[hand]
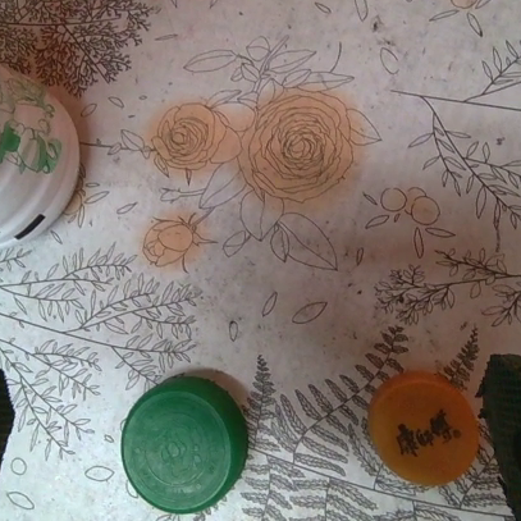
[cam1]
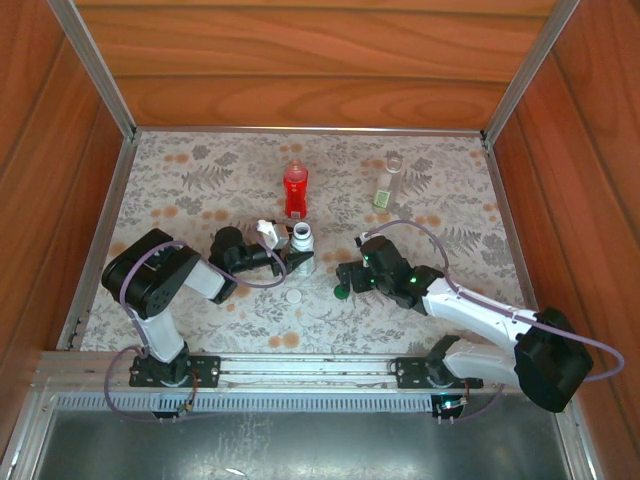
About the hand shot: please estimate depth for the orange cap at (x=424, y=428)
Approximately 14 cm.
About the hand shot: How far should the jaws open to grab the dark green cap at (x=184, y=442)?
It measures about 4 cm.
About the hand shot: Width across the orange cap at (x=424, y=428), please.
Just about 3 cm.
